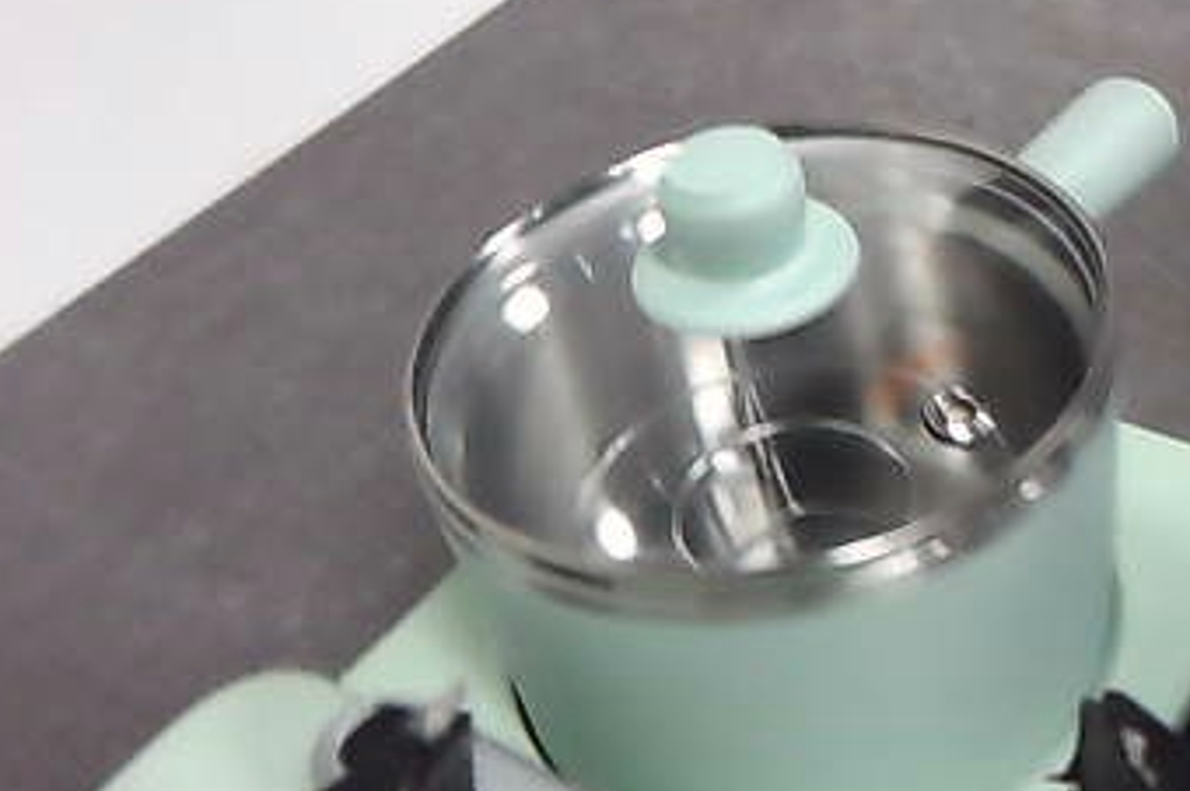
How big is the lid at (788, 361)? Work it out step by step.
Actual span ≈ 15.0 cm
Endpoints: (411, 409), (1105, 322)
Apparent span = √((1105 - 411)² + (409 - 322)²) = 699 px
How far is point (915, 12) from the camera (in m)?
0.744
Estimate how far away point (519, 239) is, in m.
0.379
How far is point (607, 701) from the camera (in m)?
0.324
